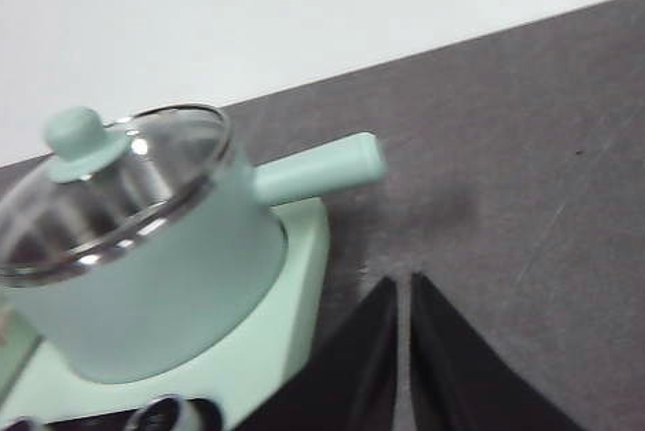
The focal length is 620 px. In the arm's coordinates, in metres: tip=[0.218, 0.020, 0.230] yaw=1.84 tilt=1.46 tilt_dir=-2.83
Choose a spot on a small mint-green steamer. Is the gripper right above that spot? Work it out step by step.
Small mint-green steamer: pixel (157, 269)
Going straight down, the gripper lands: below the image
Offset right in the image ≈ -0.164 m
Offset up in the image ≈ 0.162 m
Image right, in the arm's axes = (cos(yaw), sin(yaw)) = (cos(1.84), sin(1.84)) = (-0.266, 0.964)
Image up, in the arm's axes = (-sin(yaw), cos(yaw)) = (-0.964, -0.266)
Move = offset right · image right + offset up · image up = -0.164 · (-0.266, 0.964) + 0.162 · (-0.964, -0.266) = (-0.113, -0.201) m
New position = tip + move = (0.218, 0.020) + (-0.113, -0.201) = (0.105, -0.181) m
Length of the move = √((-0.113)² + (-0.201)²) = 0.231 m
Lined up (within 0.02 m)? 0.231 ≥ 0.02, so no
